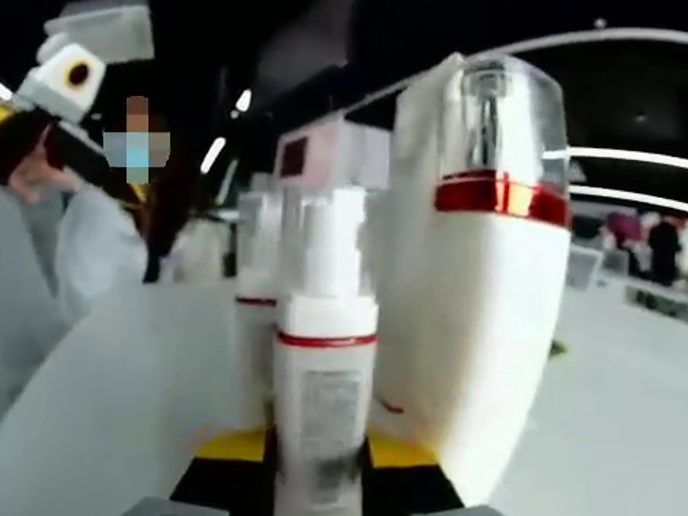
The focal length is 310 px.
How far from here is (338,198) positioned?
0.08 meters

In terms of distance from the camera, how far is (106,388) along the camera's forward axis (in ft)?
0.48

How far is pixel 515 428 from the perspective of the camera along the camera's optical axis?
78 mm

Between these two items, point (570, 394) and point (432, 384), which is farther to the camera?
point (570, 394)

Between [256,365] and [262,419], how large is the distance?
0.070 feet

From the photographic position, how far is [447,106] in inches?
4.20

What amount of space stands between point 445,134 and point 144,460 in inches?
7.62

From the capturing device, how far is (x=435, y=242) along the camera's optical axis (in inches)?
3.77

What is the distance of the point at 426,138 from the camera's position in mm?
118

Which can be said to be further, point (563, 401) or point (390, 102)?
point (390, 102)

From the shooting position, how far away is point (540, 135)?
7.4 cm

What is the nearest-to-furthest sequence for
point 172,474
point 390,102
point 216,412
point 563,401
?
1. point 172,474
2. point 216,412
3. point 563,401
4. point 390,102

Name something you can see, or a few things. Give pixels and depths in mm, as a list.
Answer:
- tall white tube (329, 327): 79 mm
- small white pump bottle (328, 377): 80 mm
- larger white bottle (485, 320): 75 mm

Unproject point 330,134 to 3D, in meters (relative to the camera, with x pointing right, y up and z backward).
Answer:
(-0.027, 0.298, -0.700)

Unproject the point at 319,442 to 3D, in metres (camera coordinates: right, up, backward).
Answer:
(-0.007, -0.055, -0.081)

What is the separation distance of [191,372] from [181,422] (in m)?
0.06

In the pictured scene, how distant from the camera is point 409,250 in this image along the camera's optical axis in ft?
0.38

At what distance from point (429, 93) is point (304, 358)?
0.390ft
